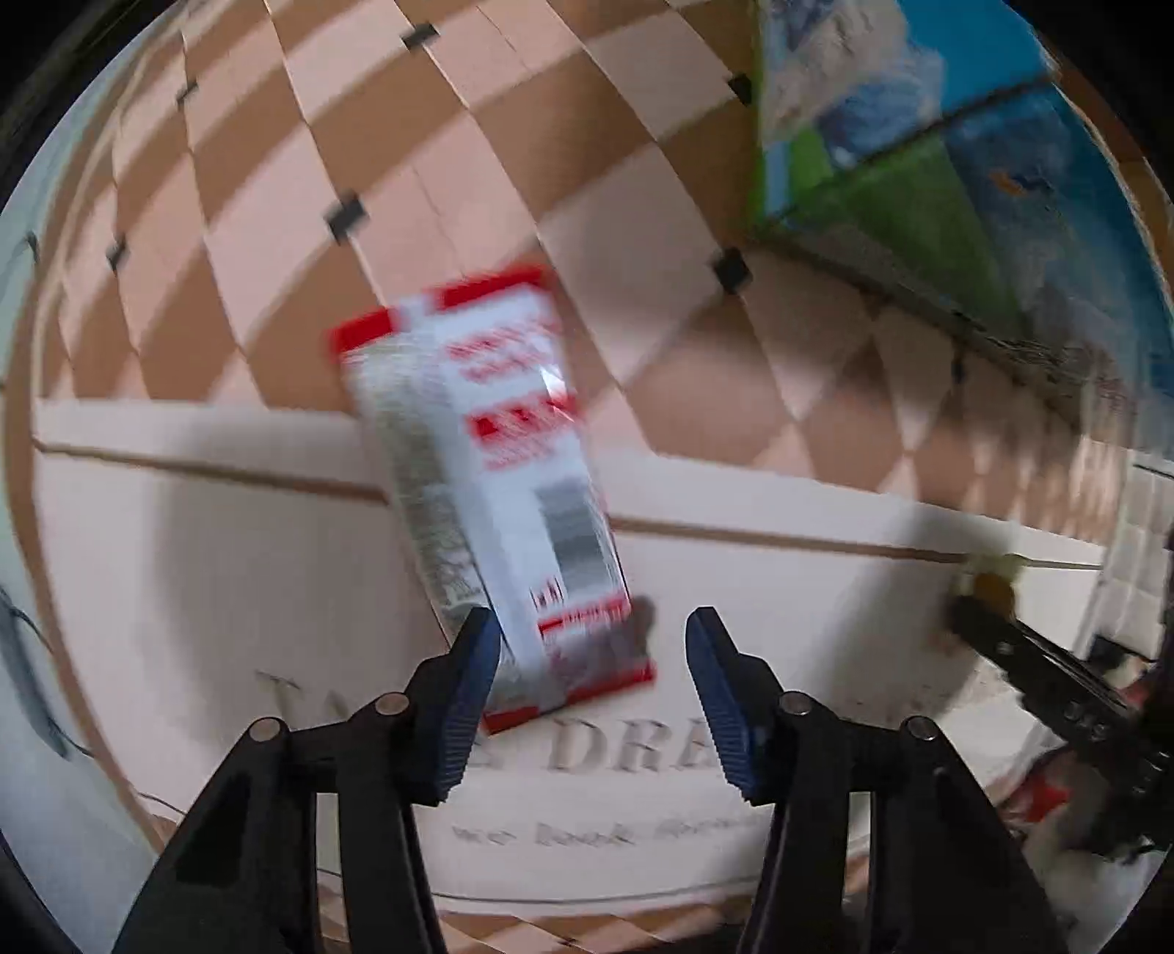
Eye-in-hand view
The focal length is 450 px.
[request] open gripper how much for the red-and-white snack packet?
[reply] Somewhere near 4.7 centimeters.
